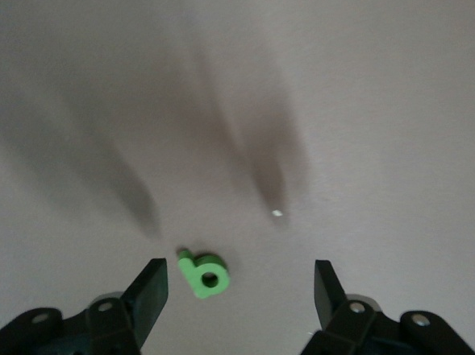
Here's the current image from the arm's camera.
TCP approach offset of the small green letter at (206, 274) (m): 0.028
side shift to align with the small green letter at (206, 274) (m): left: 0.023
